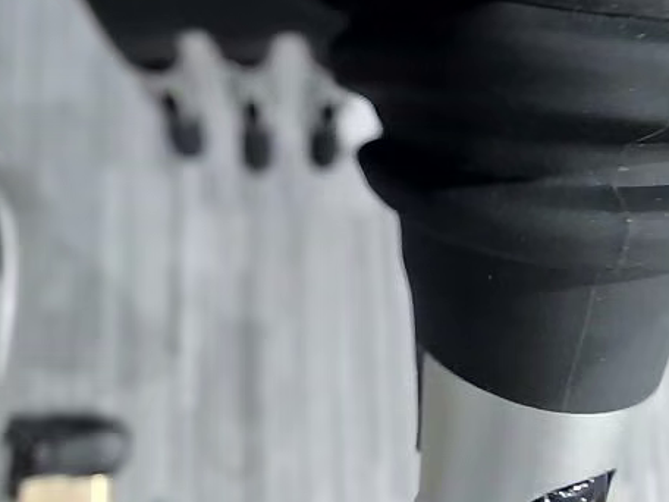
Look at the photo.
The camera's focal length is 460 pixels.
Camera-to-point (474, 143) range? I need it in mm. Number only. -> 79
Is the separation between point (515, 135) and the camera under 37mm? -> No.
which one is more distant point (143, 439) or point (547, 301) -> point (143, 439)
Who's farther from the camera here, point (473, 238) or point (121, 193)? -> point (121, 193)
Give me the depth of point (176, 288). I need it in mm. Number only. -> 603
How much distance lies between point (143, 439) and point (121, 193), point to point? I need it in mm. Number only. -> 324
